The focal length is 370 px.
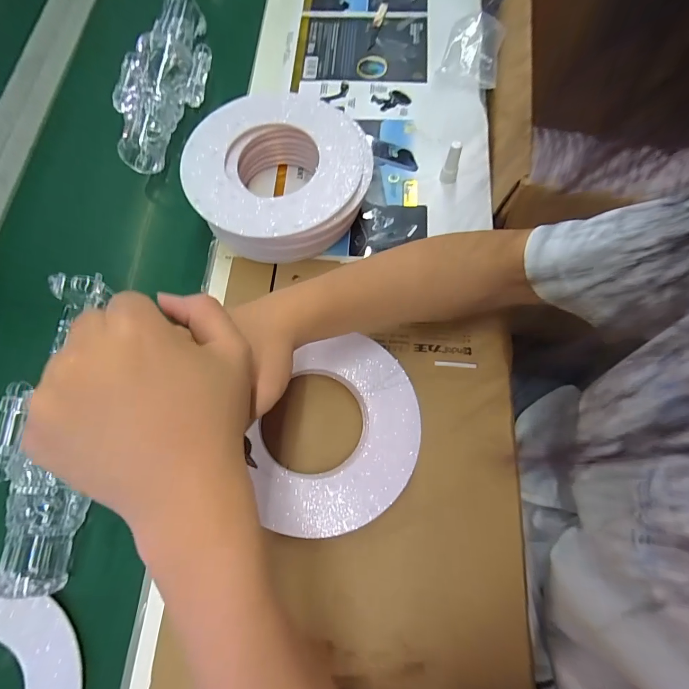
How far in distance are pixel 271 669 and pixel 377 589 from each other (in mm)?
181

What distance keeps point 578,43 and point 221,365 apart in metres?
0.89

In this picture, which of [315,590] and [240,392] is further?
[315,590]

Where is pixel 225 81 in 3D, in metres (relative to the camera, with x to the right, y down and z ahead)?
(-0.314, -0.679, 0.989)

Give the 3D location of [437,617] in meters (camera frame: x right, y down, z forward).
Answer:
(0.083, 0.248, 0.323)

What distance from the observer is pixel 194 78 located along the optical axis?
511 millimetres

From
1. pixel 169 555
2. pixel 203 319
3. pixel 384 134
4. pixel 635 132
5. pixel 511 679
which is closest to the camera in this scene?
pixel 169 555

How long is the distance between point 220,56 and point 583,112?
851 mm

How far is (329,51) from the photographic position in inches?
23.08

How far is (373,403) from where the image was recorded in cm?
34.8

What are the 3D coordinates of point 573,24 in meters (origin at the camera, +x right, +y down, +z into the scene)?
(0.381, -0.531, 0.671)

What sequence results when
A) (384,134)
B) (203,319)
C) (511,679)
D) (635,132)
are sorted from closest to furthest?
(203,319), (511,679), (384,134), (635,132)

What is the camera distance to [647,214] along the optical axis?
308 mm

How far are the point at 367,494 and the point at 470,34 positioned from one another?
631 millimetres

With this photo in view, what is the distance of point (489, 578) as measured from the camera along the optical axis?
33.9cm

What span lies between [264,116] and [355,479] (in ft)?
1.33

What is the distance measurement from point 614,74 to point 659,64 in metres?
0.07

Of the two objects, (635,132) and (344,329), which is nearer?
(344,329)

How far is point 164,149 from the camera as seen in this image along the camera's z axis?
0.50 meters

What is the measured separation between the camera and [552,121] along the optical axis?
849 mm

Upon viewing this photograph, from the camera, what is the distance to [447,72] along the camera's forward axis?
1.833 feet

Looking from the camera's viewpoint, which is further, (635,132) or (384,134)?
(635,132)

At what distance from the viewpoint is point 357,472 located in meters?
0.33
